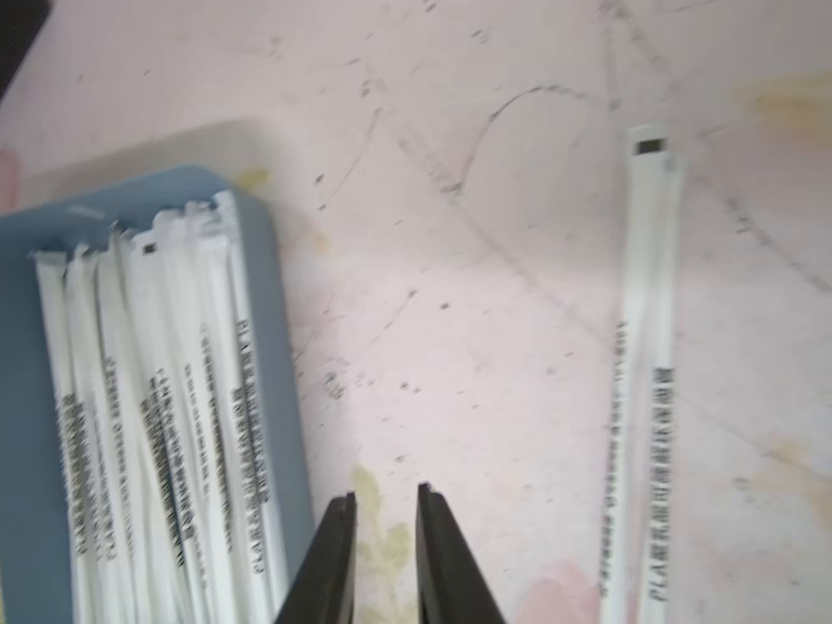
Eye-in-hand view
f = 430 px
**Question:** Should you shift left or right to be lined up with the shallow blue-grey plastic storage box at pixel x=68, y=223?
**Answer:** left

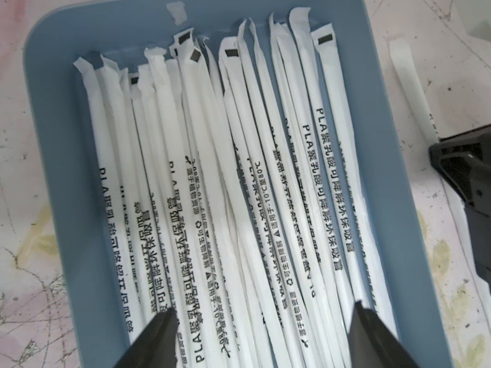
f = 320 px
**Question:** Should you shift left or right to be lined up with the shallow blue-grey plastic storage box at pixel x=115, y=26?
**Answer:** left

